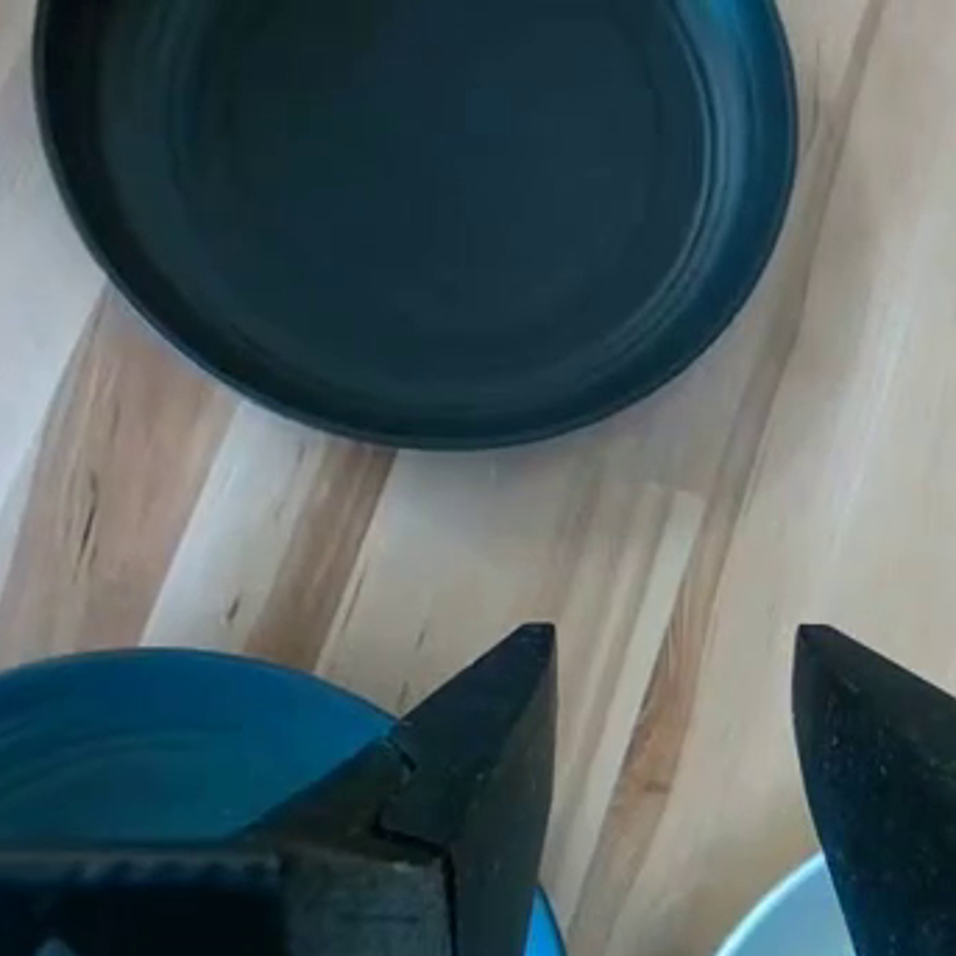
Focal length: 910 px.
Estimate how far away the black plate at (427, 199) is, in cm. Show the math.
Physical span ≈ 17.9 cm
Edges: (79, 224), (779, 224)
Apparent span = 779 − 79 = 700 px
Distance from the camera = focal length × physical span ÷ apparent span = 910 × 17.9 ÷ 700 = 23.3 cm
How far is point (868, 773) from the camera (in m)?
0.083
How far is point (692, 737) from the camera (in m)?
0.258
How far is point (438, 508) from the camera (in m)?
0.251
